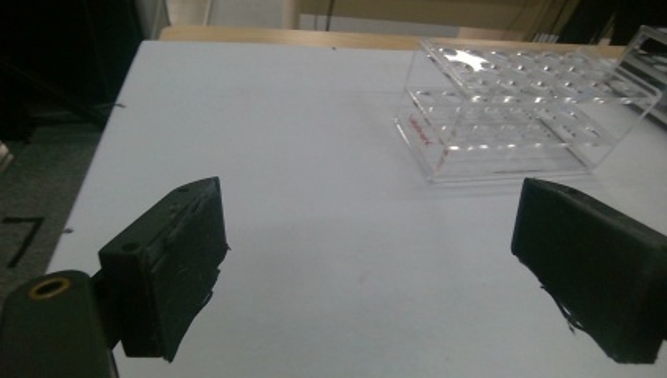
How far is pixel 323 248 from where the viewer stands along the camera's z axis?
0.645 ft

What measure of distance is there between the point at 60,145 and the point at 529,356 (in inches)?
56.52

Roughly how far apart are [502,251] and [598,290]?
0.15 metres

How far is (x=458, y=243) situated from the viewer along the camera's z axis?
0.698 ft

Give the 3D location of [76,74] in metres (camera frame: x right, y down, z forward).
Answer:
(-0.847, -0.376, 1.116)

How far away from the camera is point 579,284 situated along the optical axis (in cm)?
7.8

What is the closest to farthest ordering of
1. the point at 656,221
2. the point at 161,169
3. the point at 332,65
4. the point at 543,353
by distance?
1. the point at 543,353
2. the point at 161,169
3. the point at 656,221
4. the point at 332,65

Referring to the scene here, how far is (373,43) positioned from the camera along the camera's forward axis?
1.565 feet

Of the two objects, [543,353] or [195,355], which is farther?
[543,353]

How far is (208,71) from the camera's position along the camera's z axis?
321 mm

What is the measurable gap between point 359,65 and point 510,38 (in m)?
1.67

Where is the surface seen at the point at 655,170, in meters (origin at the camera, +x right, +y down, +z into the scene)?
(0.286, -0.016, 0.301)

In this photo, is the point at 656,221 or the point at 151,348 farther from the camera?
the point at 656,221

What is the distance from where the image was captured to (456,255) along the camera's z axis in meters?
0.21

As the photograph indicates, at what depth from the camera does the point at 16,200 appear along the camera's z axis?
3.191ft

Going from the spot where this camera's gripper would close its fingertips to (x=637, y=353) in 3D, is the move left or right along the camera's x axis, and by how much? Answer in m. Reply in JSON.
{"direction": "right", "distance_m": 0.051}

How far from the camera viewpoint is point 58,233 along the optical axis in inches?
36.00

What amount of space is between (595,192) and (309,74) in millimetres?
270

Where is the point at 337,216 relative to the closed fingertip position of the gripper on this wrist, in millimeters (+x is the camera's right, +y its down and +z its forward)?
(-7, 10, 102)

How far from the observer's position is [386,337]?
0.16 m

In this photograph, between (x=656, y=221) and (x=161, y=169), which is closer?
(x=161, y=169)

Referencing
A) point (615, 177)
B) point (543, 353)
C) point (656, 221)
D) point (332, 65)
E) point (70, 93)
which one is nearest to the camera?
point (543, 353)

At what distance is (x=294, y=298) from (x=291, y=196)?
7.2 cm

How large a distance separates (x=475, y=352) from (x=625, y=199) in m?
0.20

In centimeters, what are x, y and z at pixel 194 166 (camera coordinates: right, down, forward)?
(-9.4, -1.5, 23.0)

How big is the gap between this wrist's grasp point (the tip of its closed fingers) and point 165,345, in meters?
0.07

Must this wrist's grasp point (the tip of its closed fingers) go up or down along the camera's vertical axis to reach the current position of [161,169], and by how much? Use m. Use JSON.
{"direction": "up", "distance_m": 0.020}
